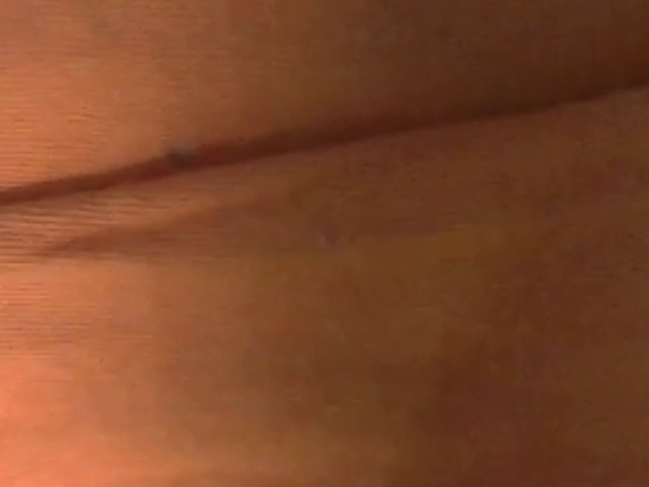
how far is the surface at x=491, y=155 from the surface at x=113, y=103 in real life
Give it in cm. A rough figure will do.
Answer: The straight-line distance between the surface at x=113, y=103 and the surface at x=491, y=155 is 4 cm.
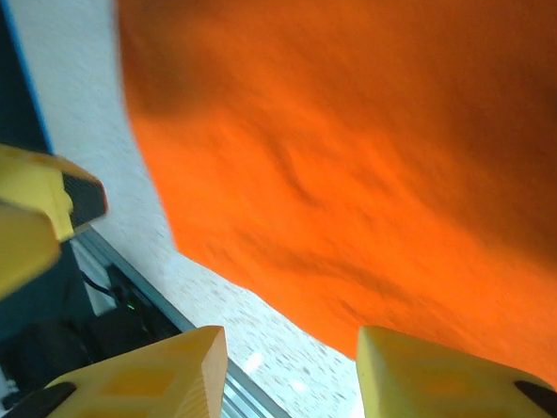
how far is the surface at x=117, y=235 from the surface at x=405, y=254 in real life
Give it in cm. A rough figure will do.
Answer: The straight-line distance between the surface at x=405, y=254 and the surface at x=117, y=235 is 40 cm.
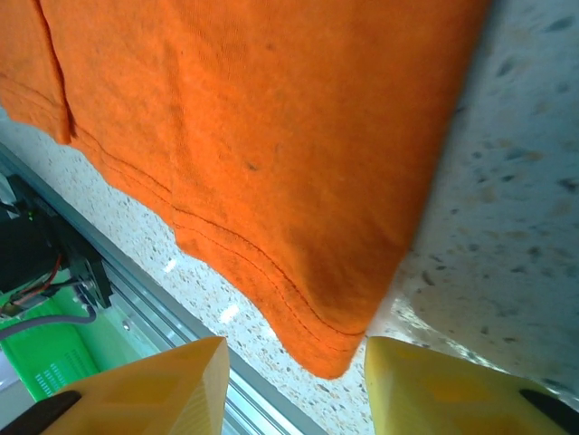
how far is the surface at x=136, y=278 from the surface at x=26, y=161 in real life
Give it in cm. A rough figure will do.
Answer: The straight-line distance between the surface at x=26, y=161 and the surface at x=136, y=278 is 18 cm.
